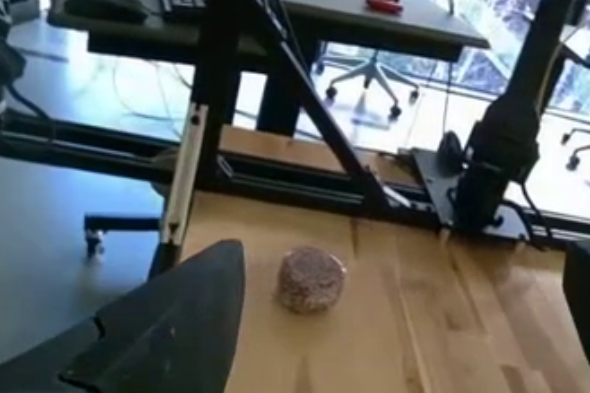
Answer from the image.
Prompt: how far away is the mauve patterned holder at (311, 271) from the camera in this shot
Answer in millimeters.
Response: Roughly 545 millimeters from the viewpoint.

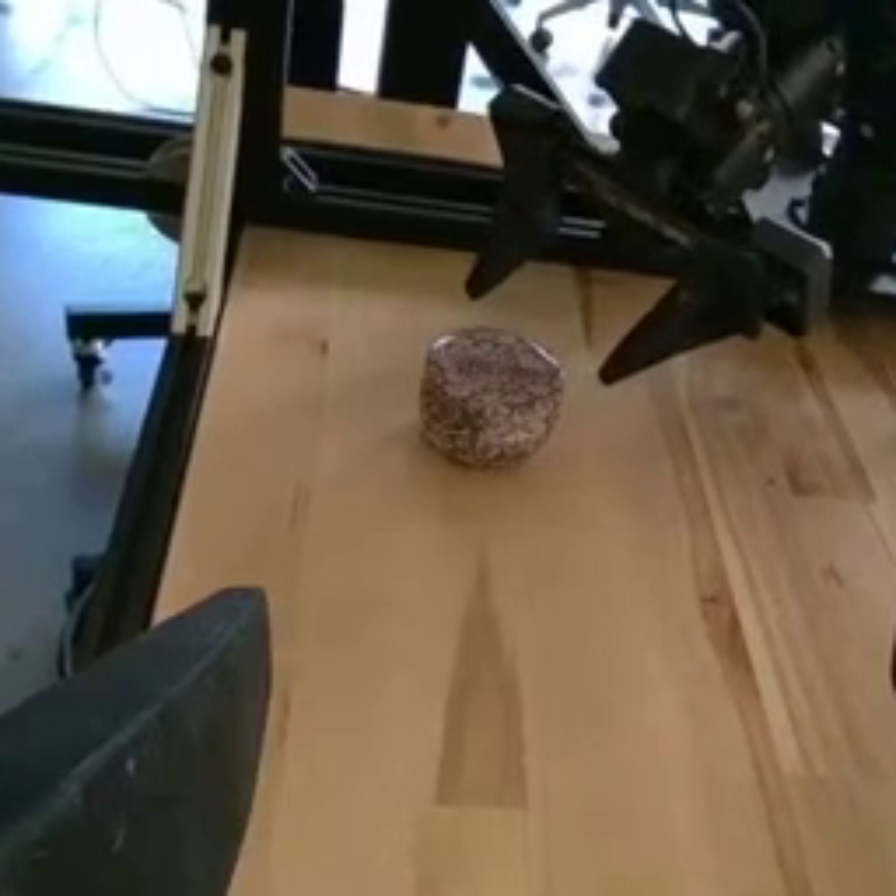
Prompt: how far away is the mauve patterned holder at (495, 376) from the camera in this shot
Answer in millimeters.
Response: Roughly 494 millimeters from the viewpoint.

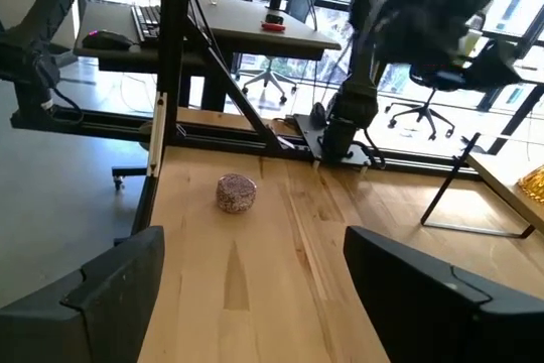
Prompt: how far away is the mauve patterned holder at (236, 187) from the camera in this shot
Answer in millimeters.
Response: Roughly 510 millimeters from the viewpoint.

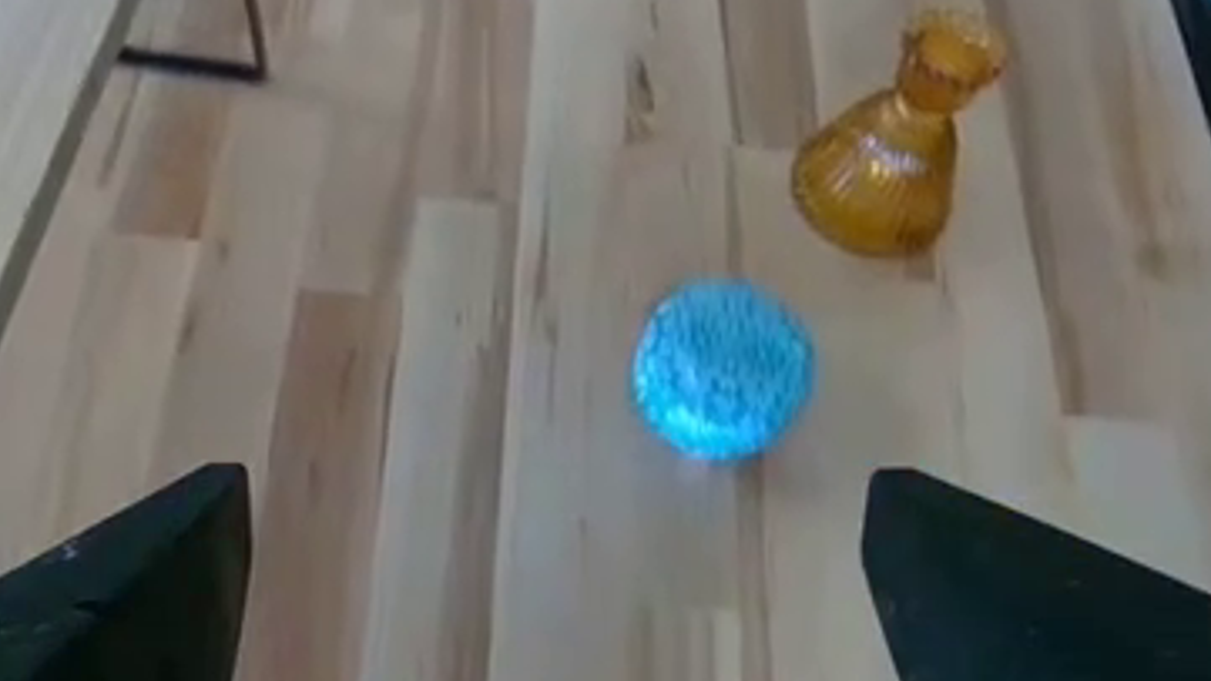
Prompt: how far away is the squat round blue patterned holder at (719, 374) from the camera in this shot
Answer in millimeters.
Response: Roughly 392 millimeters from the viewpoint.

